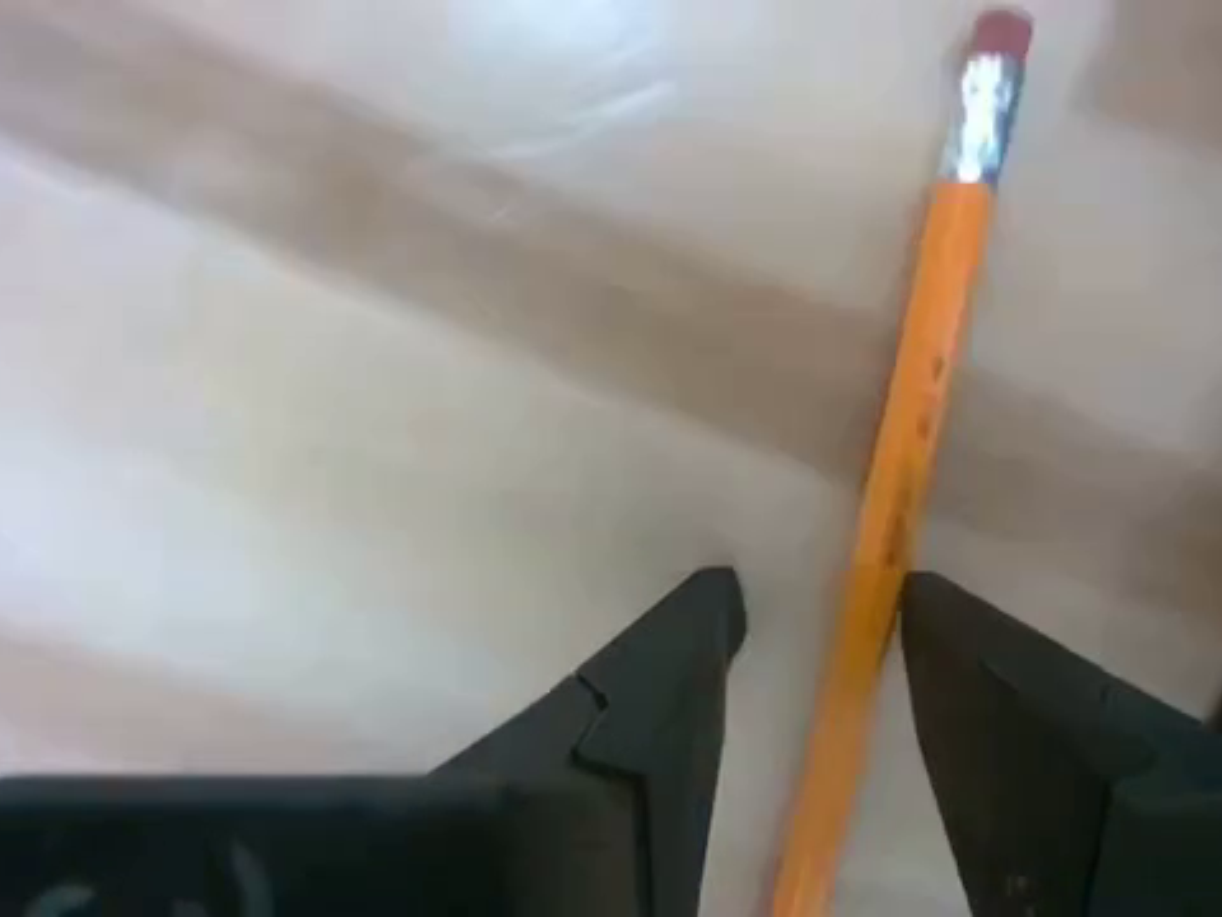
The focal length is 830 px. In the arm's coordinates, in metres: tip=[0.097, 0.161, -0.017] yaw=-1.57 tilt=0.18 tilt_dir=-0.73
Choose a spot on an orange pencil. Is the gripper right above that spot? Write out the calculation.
Orange pencil: at (917, 434)
Spot straight below the gripper: (810, 601)
Offset right in the image: about 0.012 m
Offset up in the image: about 0.023 m
Image right, in the arm's axes = (cos(yaw), sin(yaw)) = (cos(-1.57), sin(-1.57)) = (0.001, -1.000)
Image up, in the arm's axes = (-sin(yaw), cos(yaw)) = (1.000, 0.001)
Move = offset right * image right + offset up * image up = 0.012 * (0.001, -1.000) + 0.023 * (1.000, 0.001) = (0.023, -0.012) m
Target = tip + move = (0.097, 0.161) + (0.023, -0.012) = (0.120, 0.149) m
Length of the move = sqrt(0.023^2 + (-0.012)^2) = 0.026 m
Lined up (within 0.02 m)? 0.026 >= 0.02, so no
